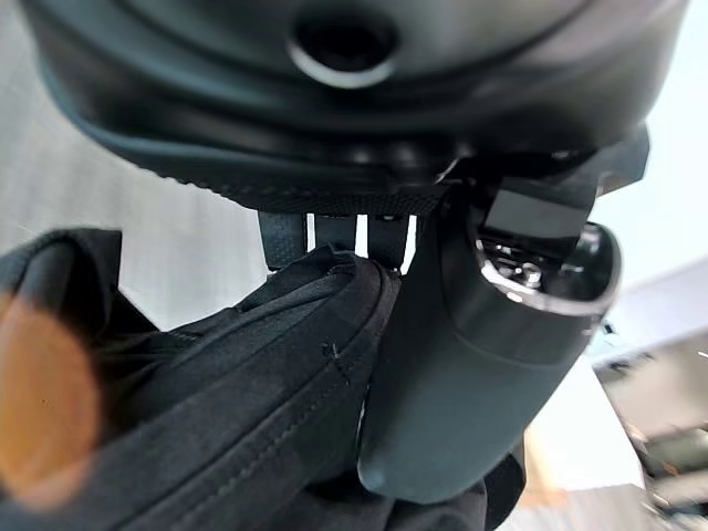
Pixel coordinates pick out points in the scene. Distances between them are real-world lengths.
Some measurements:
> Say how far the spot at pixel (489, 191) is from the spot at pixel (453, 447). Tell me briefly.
Roughly 2.3 inches.
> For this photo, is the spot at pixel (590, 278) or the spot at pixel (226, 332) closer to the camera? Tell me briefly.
The spot at pixel (590, 278) is closer.
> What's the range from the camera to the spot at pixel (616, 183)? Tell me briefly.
The camera is 2.6 inches from the spot at pixel (616, 183).
